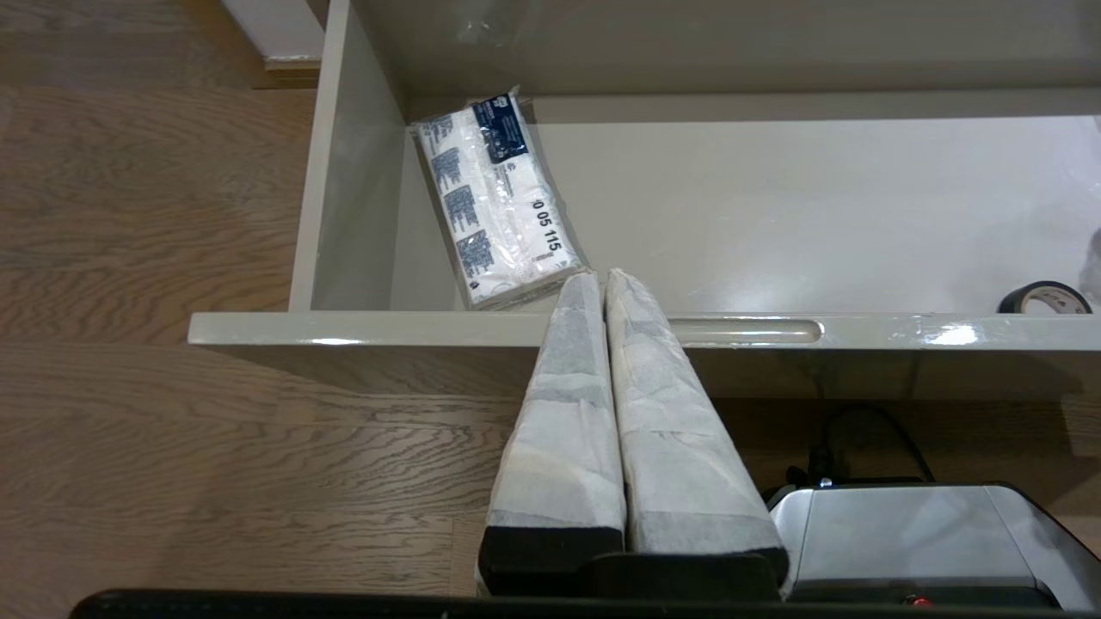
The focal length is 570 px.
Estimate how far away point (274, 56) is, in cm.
103.9
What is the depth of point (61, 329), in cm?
97.8
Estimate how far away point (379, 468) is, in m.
0.872
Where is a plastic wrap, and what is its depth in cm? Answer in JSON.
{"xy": [513, 254], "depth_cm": 49.0}
